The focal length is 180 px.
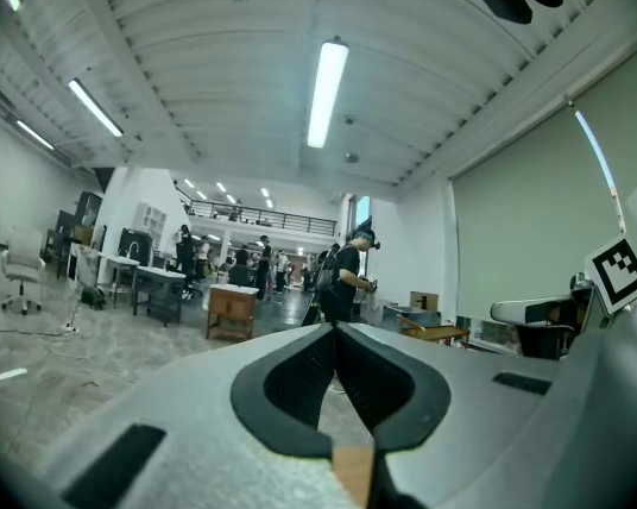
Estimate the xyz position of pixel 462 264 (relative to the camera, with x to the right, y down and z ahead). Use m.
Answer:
(1.712, 0.160, 1.793)

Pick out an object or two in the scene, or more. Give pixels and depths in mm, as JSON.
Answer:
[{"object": "hall", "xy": [353, 274], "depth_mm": 1570}]

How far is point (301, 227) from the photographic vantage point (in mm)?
4964

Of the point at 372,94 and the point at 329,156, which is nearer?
the point at 372,94

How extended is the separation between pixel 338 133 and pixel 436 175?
4.787ft

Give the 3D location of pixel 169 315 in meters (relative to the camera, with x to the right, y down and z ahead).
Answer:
(-2.324, 1.007, 2.349)

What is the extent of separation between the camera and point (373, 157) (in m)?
2.329

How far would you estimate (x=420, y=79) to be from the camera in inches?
40.18

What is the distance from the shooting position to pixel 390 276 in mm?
3087

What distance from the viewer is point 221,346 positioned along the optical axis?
2.069 m

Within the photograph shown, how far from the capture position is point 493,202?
1373mm

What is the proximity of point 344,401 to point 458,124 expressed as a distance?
10.052 feet

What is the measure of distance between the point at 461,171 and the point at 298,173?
2.441m

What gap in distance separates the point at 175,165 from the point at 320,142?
287.6cm

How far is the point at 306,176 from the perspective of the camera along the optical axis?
2.836 m

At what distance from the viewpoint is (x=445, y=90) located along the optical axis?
105.2 cm

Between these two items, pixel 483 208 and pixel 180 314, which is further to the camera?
pixel 180 314

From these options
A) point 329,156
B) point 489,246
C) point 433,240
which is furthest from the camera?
point 329,156
